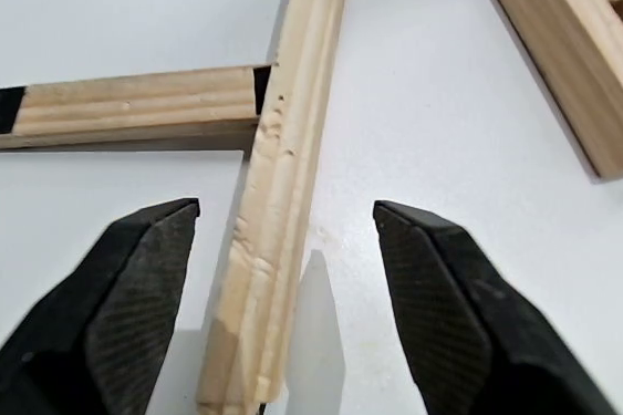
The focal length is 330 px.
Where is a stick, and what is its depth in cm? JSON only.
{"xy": [250, 329], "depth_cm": 9.1}
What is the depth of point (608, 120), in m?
0.131
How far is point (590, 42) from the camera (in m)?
0.131
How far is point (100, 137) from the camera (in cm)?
13.7
